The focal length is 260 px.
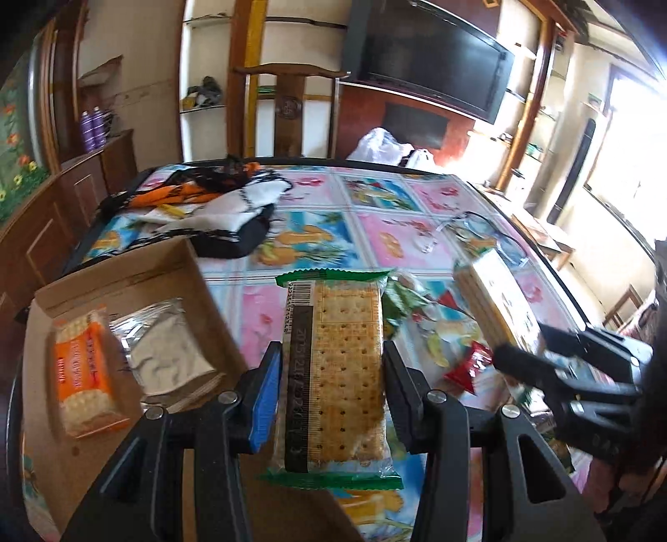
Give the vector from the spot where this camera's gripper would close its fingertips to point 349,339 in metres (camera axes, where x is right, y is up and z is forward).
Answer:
(0.008, 0.009, -0.018)

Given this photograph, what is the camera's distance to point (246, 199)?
0.302 metres

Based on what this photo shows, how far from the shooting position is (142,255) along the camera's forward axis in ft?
0.662

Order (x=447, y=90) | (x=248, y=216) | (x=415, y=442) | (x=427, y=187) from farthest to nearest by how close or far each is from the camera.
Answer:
(x=447, y=90) → (x=427, y=187) → (x=248, y=216) → (x=415, y=442)

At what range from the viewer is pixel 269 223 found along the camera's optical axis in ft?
1.033

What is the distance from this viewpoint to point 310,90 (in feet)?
3.791

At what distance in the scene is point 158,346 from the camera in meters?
0.153

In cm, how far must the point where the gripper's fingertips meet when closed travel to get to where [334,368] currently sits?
2.5

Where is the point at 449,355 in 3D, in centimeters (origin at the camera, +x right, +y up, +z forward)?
(11.1, -7.1, 21.8)

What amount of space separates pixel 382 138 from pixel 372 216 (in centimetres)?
123.6

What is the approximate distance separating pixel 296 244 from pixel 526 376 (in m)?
0.268

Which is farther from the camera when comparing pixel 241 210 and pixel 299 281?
pixel 241 210

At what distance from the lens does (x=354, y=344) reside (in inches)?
4.38

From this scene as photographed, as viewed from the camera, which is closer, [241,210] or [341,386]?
[341,386]

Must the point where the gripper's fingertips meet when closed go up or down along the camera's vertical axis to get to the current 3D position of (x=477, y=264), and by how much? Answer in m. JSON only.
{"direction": "up", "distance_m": 0.045}

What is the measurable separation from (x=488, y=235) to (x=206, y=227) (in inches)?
17.18

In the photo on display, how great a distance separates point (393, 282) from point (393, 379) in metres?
0.147

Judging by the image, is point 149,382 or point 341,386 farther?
point 149,382

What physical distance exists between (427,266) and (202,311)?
260 mm

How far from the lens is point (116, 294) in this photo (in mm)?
196

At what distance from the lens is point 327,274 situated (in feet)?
0.432

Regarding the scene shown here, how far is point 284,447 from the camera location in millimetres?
88

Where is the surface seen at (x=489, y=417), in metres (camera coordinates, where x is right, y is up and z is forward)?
(0.053, -0.046, 0.066)

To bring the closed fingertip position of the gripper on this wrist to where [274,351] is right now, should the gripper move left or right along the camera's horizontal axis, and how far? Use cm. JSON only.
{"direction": "left", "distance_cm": 2.5}

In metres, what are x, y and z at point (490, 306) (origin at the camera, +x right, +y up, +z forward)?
(0.096, -0.016, 0.134)

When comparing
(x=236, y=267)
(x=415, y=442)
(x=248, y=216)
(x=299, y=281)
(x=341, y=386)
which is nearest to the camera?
(x=415, y=442)

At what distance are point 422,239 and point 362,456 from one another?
323 mm
